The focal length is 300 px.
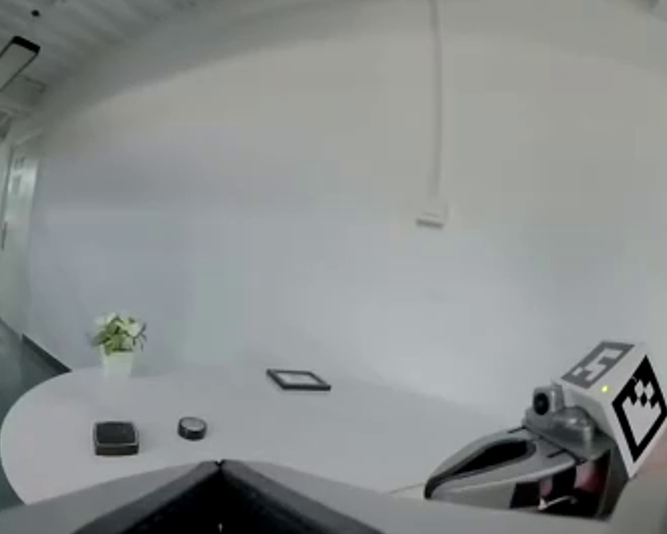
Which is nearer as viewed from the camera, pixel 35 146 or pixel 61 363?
pixel 61 363

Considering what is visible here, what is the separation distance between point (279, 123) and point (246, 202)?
0.369 meters

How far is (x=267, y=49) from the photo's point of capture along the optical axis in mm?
1339

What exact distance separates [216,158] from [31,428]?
133.6 cm

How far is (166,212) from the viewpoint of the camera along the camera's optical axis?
139.5 centimetres

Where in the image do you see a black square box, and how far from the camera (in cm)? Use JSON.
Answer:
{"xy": [117, 438], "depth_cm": 30.9}

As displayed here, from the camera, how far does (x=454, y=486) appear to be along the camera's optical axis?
0.609 ft

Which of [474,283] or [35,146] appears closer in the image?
[474,283]

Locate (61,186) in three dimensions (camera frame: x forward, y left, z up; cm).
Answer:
(171.3, 199.5, 73.0)

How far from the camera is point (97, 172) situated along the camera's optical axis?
159.5cm

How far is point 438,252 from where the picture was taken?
1074 millimetres

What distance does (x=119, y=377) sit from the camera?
1.673 feet

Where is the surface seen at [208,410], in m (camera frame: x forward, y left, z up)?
(0.522, 0.234, -0.284)

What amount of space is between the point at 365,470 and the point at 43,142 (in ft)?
10.959

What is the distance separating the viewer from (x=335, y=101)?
1.226 metres

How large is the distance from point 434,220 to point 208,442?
0.965 metres

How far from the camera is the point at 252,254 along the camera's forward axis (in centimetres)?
124.6

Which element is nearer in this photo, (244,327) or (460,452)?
(460,452)
